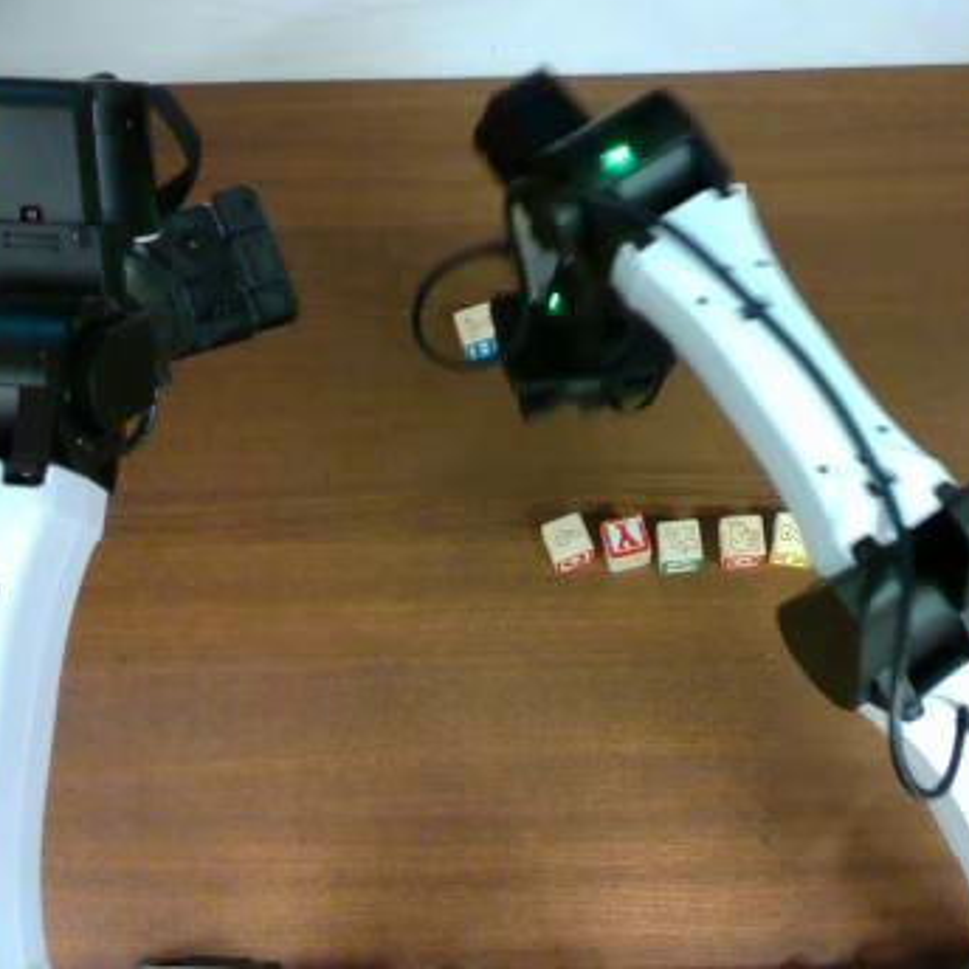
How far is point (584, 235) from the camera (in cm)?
59.6
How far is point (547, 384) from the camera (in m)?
0.732
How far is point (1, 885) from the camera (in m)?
0.401
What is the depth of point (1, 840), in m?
0.403
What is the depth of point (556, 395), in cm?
74.3
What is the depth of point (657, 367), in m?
0.755
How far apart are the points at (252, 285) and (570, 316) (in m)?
0.172
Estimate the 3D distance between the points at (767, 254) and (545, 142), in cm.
14.2
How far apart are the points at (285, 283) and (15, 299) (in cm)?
20.2
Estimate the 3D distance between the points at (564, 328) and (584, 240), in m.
0.120
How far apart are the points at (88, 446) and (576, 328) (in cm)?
31.7
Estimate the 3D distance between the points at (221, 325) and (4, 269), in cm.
14.2
